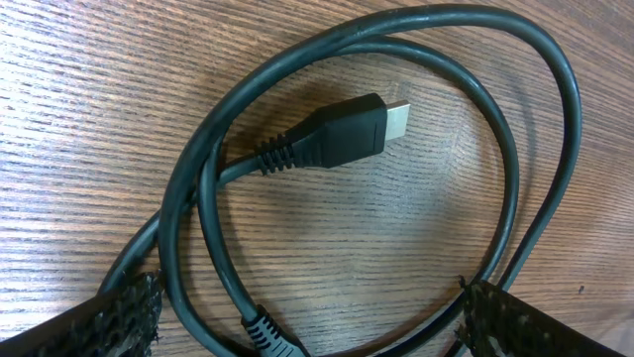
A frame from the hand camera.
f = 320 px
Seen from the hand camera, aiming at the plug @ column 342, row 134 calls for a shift up.
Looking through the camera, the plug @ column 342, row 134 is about 4 in away.
